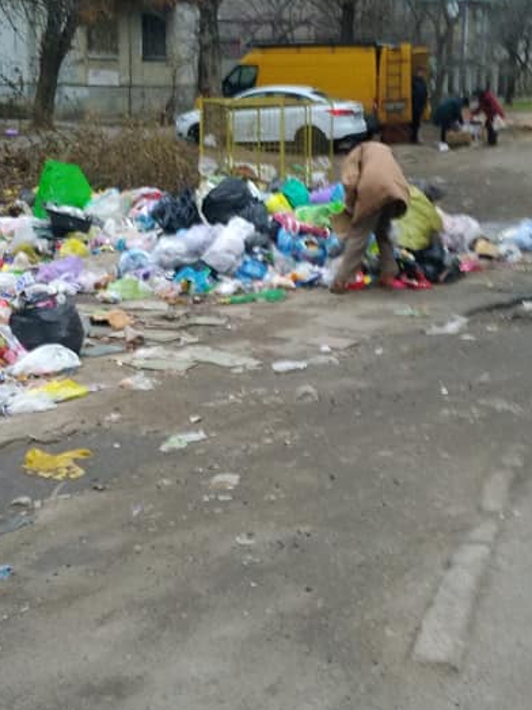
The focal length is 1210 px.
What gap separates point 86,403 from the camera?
7066 mm

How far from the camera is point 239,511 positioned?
17.0ft

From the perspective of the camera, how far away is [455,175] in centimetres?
1973

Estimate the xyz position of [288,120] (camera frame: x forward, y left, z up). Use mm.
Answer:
(18244, -335, 3506)

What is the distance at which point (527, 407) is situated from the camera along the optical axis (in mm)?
6872

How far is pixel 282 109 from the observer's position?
1564 centimetres

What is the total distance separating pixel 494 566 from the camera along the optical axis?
14.9 feet

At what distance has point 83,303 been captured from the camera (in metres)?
10.3

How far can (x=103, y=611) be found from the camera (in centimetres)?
420

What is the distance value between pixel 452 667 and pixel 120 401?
3.72 meters

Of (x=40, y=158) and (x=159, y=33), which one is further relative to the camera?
(x=159, y=33)

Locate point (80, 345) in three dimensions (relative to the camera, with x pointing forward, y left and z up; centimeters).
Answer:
(831, 127, 6)

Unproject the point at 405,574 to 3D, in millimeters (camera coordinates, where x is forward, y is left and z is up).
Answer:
(4484, -519, -820)

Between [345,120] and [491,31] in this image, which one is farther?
[491,31]

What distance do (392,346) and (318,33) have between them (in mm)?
35045

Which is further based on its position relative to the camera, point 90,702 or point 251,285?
point 251,285

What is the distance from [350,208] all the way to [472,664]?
7.16m

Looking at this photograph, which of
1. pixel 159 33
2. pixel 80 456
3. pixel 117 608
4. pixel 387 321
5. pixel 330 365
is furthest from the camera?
pixel 159 33

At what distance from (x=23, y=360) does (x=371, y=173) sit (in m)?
3.82

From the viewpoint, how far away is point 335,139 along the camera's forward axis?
22.0 meters

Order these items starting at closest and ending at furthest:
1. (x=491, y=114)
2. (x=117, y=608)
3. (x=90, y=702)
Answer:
(x=90, y=702)
(x=117, y=608)
(x=491, y=114)

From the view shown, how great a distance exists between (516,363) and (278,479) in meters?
2.95

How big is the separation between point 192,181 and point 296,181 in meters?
1.35
